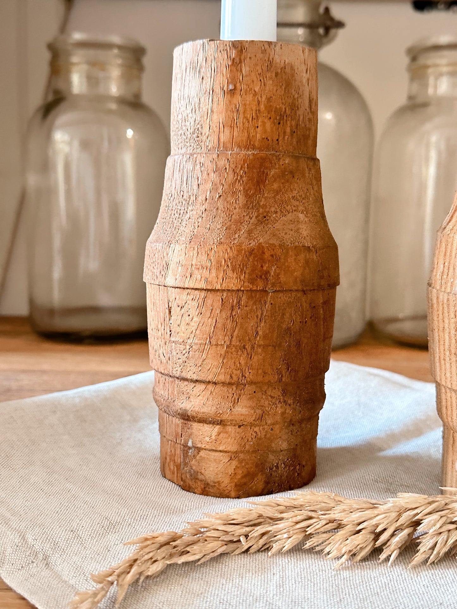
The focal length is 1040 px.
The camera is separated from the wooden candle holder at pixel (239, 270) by 429 millimetres.
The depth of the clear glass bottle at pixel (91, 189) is 671 millimetres.
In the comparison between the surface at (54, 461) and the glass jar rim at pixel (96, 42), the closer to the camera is the surface at (54, 461).
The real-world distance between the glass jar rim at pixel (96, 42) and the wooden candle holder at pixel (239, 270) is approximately 289 millimetres.
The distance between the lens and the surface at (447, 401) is 428 millimetres.
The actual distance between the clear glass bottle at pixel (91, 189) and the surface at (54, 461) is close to 253 millimetres.
